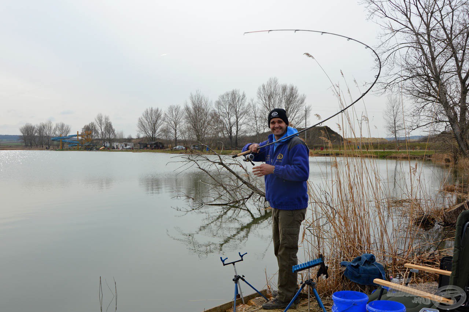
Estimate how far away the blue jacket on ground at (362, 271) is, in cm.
254.7
